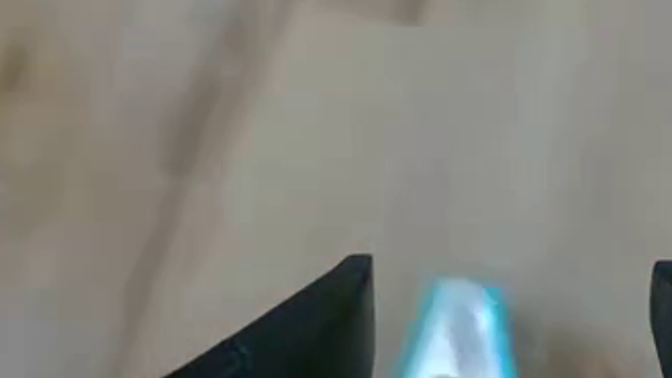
The distance of the spot at pixel (240, 252) from the teal staple remover at (456, 338) is about 8 cm.
The range offset of the spot at pixel (340, 195) beyond the teal staple remover at (456, 338) is 4 cm.
Looking through the camera, the spot at pixel (470, 289) is about 19 cm away.
From the viewpoint of this photo, the spot at pixel (39, 278) is 23 cm away.
From the lens, the spot at pixel (293, 13) is about 25 cm away.
From where the picture was taken, the spot at pixel (23, 170) is about 25 cm away.
The spot at pixel (240, 252) lies at roughly 22 cm from the camera.
In camera coordinates, the spot at pixel (13, 158) has a depth of 25 cm.
